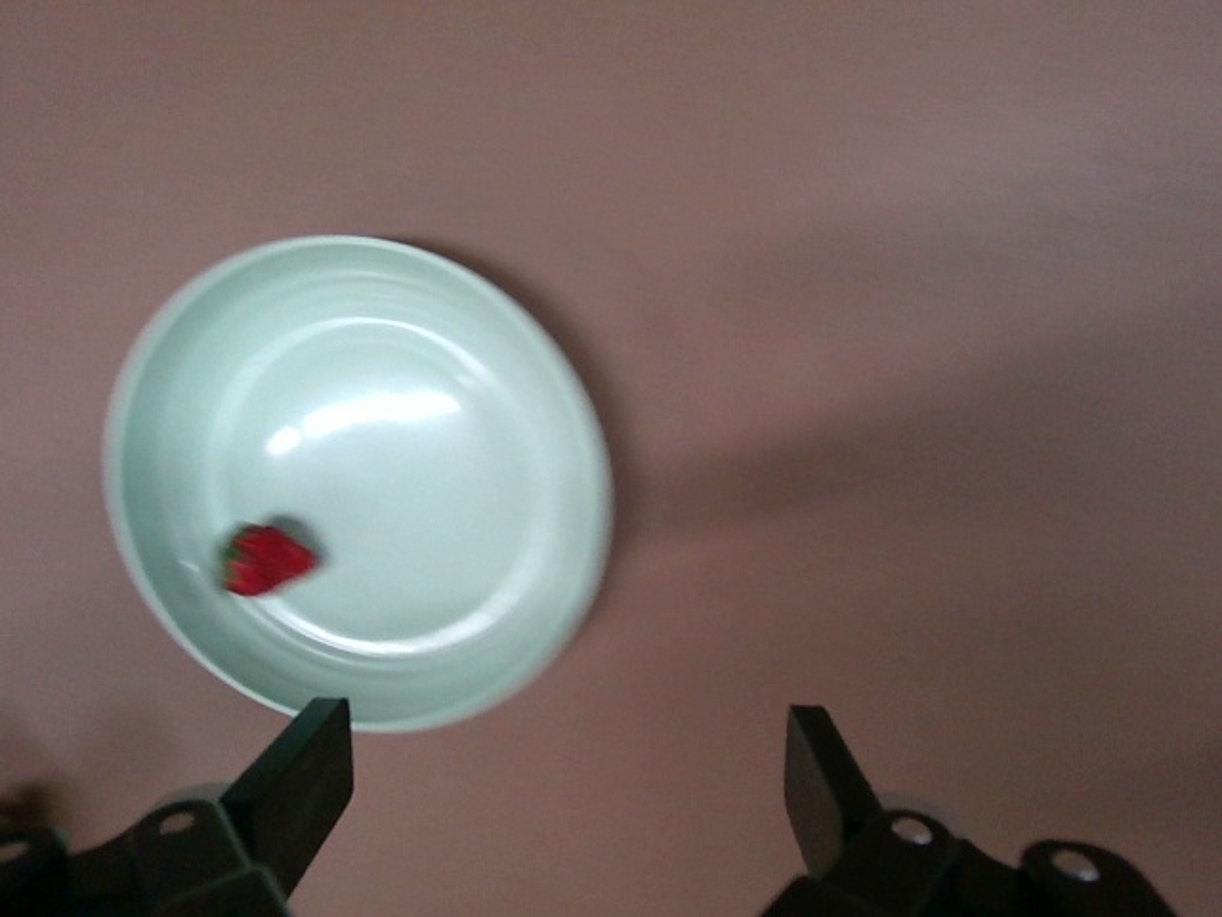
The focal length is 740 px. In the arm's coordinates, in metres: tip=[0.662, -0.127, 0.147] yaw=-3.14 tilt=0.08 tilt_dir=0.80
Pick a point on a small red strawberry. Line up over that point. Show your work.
Small red strawberry: at (260, 558)
Going straight down, the gripper lands at: (612, 561)
Offset right in the image ~ -0.140 m
Offset up in the image ~ 0.008 m
Image right, in the arm's axes = (cos(yaw), sin(yaw)) = (cos(-3.14), sin(-3.14)) = (-1.000, -0.002)
Image up, in the arm's axes = (-sin(yaw), cos(yaw)) = (0.002, -1.000)
Move = offset right * image right + offset up * image up = -0.140 * (-1.000, -0.002) + 0.008 * (0.002, -1.000) = (0.140, -0.008) m
New position = tip + move = (0.662, -0.127) + (0.140, -0.008) = (0.802, -0.135) m
Length of the move = sqrt(0.140**2 + (-0.008)**2) = 0.140 m
Already lined up (within 0.02 m)? 0.140 >= 0.02, so no
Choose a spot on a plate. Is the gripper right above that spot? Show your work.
Plate: at (350, 390)
Going straight down, the gripper lands at: (612, 561)
Offset right in the image ~ -0.106 m
Offset up in the image ~ 0.074 m
Image right, in the arm's axes = (cos(yaw), sin(yaw)) = (cos(-3.14), sin(-3.14)) = (-1.000, -0.002)
Image up, in the arm's axes = (-sin(yaw), cos(yaw)) = (0.002, -1.000)
Move = offset right * image right + offset up * image up = -0.106 * (-1.000, -0.002) + 0.074 * (0.002, -1.000) = (0.106, -0.074) m
New position = tip + move = (0.662, -0.127) + (0.106, -0.074) = (0.768, -0.201) m
Length of the move = sqrt(0.106**2 + (-0.074)**2) = 0.129 m
Lined up (within 0.02 m)? 0.129 >= 0.02, so no
